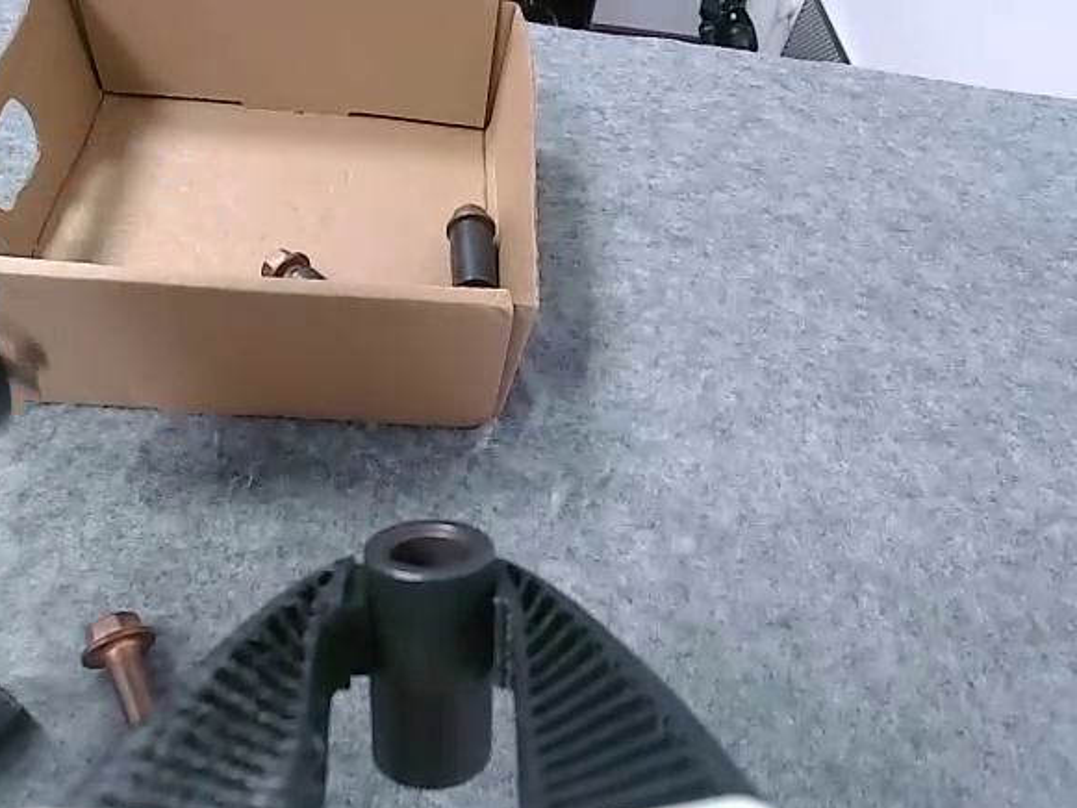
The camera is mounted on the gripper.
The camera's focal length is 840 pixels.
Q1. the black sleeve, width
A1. 1.8 centimeters

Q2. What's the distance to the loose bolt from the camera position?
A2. 23.2 centimeters

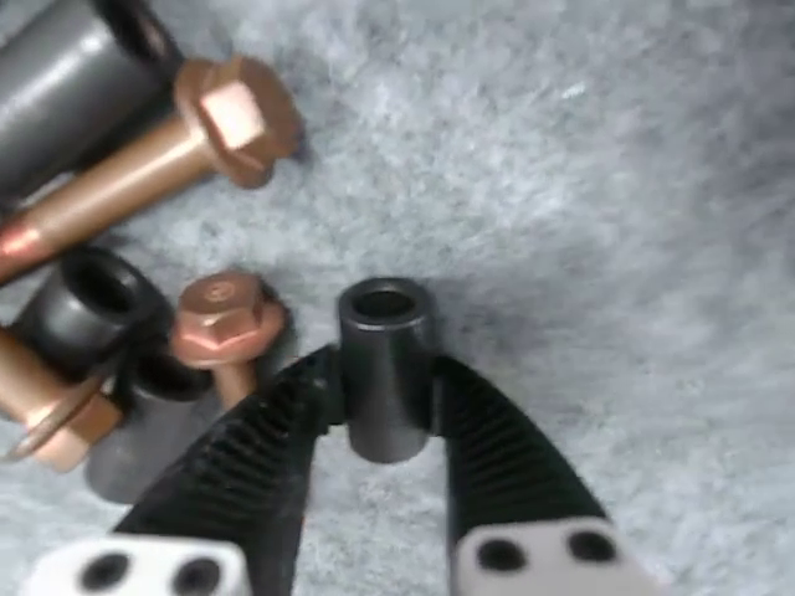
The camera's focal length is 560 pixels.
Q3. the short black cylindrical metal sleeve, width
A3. 1.8 centimeters

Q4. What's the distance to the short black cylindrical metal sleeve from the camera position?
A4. 10.4 centimeters

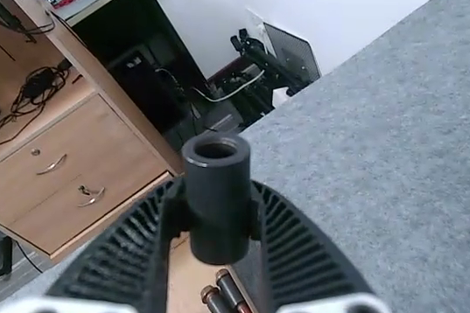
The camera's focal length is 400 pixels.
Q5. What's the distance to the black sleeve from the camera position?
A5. 11.5 centimeters

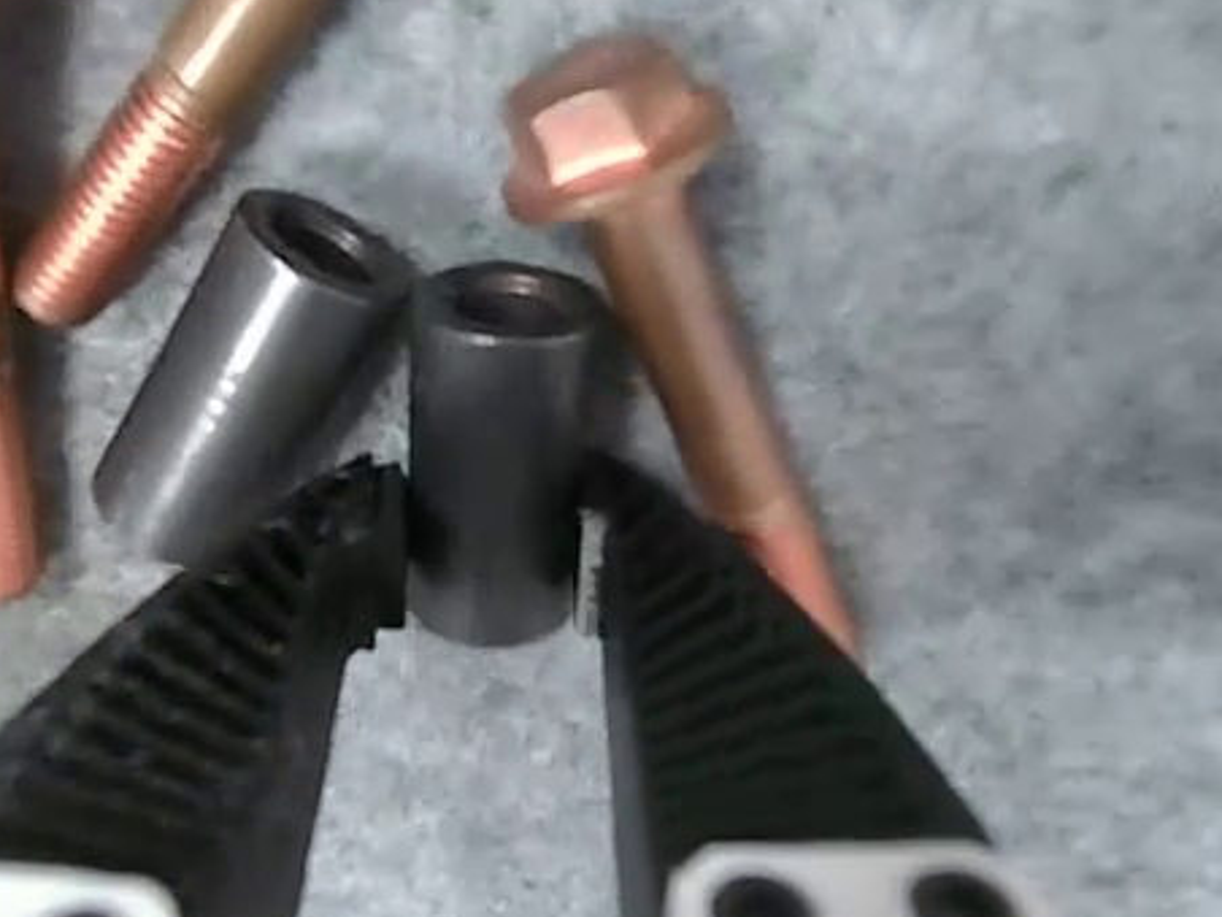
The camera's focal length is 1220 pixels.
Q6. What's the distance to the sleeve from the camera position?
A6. 11.1 centimeters

